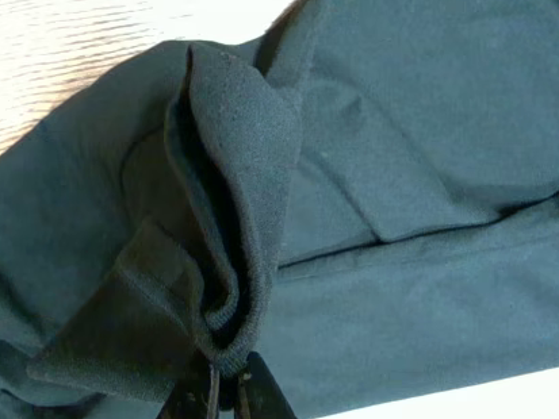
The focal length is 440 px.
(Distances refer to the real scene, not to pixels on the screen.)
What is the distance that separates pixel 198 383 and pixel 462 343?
0.967 ft

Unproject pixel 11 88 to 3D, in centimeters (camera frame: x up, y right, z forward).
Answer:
(7.1, -15.7, 24.1)

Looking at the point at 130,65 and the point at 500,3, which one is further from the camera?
the point at 500,3

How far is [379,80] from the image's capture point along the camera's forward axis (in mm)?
274

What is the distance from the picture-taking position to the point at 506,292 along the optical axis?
0.319 meters

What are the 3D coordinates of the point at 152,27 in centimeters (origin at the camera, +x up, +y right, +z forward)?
(10.6, -7.4, 24.9)

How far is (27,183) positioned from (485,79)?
11.15 inches

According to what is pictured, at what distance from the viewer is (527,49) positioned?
11.23 inches

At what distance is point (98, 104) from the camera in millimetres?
234

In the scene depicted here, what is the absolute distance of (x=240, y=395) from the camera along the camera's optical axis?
7.1cm

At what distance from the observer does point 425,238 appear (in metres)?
0.293

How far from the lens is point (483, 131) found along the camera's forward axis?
0.291 metres

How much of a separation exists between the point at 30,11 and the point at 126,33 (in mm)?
55

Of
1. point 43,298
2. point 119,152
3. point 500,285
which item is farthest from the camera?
point 500,285

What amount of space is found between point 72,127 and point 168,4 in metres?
0.090

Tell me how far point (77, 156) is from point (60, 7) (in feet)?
0.280

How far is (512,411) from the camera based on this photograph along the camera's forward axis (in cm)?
35.7

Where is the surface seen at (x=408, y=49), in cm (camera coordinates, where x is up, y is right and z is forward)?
(9.5, 7.6, 27.2)

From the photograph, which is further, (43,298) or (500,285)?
(500,285)

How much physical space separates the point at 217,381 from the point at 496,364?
1.030 feet

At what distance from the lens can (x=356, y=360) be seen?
0.314 meters

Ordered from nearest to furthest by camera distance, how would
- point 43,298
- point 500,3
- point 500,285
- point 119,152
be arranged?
1. point 119,152
2. point 43,298
3. point 500,3
4. point 500,285

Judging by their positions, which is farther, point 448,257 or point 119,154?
point 448,257
